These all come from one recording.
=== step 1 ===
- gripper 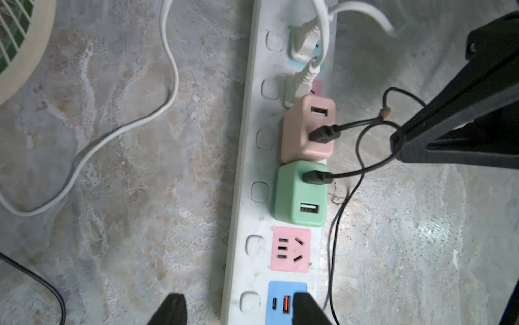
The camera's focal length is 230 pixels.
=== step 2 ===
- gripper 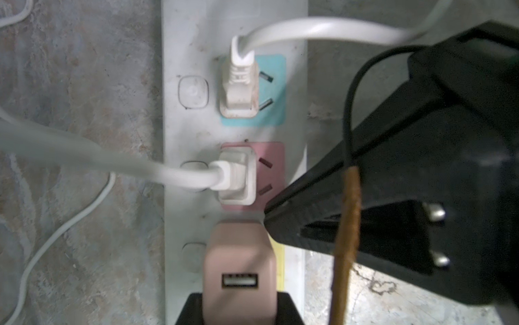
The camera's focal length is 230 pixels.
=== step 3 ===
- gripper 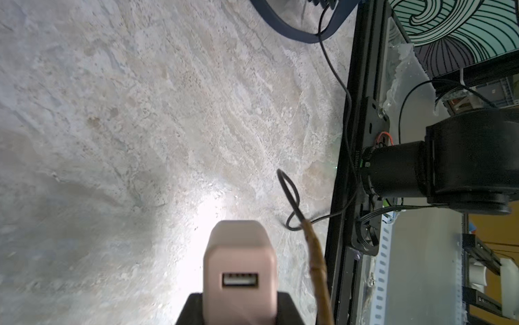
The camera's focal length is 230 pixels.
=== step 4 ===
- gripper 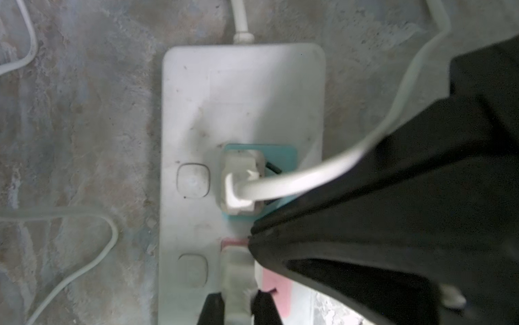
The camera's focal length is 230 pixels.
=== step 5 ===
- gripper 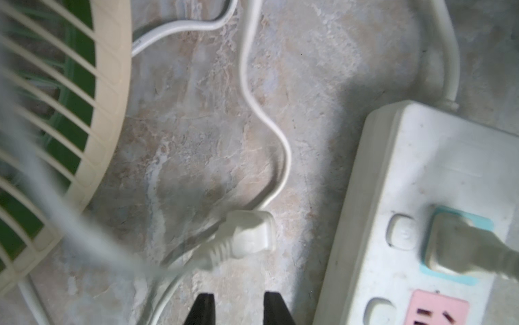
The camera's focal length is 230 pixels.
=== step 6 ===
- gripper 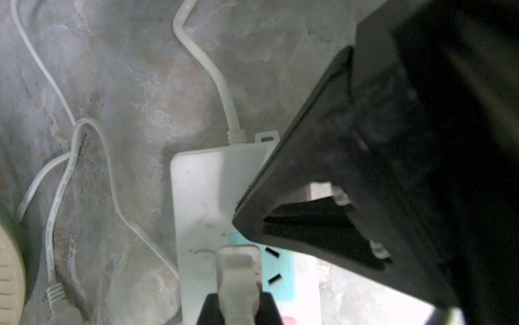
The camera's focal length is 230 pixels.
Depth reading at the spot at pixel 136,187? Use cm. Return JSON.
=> {"estimate_cm": 16.1}
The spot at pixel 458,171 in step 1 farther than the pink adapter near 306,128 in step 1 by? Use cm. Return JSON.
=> {"estimate_cm": 12.4}
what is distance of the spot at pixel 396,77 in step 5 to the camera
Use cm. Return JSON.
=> {"estimate_cm": 14.9}
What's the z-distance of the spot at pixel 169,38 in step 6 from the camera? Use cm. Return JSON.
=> {"estimate_cm": 15.9}
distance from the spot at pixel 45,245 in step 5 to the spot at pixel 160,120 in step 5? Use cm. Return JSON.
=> {"estimate_cm": 7.6}
